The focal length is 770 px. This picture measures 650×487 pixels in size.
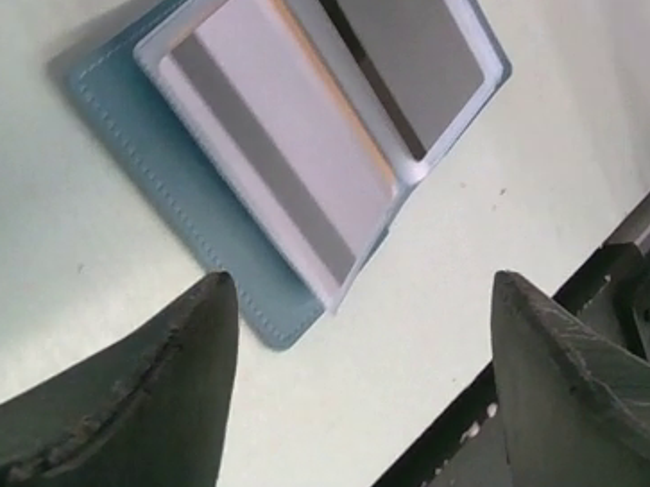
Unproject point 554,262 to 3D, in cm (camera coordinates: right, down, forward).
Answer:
(10.2, 0.8, 33.6)

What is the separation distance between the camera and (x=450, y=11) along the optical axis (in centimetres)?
28.1

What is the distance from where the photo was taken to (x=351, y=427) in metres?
0.262

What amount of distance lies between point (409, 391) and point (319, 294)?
0.065 metres

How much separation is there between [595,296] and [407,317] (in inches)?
4.69

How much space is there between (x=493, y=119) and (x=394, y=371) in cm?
11.3

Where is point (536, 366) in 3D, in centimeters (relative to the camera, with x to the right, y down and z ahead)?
(3.0, 1.7, 10.8)

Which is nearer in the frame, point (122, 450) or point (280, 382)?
point (122, 450)

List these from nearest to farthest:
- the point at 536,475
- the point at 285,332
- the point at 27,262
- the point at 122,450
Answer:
the point at 122,450 → the point at 536,475 → the point at 27,262 → the point at 285,332

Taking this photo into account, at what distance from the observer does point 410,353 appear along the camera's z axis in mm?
280

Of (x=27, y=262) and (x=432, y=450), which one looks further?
(x=432, y=450)

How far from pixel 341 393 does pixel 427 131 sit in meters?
0.095

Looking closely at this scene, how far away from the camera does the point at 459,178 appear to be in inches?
11.76

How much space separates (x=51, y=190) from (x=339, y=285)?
89 millimetres

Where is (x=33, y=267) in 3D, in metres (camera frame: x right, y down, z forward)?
(-0.073, 0.006, 0.198)

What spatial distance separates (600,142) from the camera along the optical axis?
36.2cm

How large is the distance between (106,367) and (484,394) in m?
0.230

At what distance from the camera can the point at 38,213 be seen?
7.82 inches

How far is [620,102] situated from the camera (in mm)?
376

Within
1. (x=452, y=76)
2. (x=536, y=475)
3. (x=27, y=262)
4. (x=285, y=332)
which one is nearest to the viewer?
(x=536, y=475)

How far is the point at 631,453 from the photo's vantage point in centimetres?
7.0

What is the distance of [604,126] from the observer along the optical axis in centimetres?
36.6

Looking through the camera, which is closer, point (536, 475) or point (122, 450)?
point (122, 450)
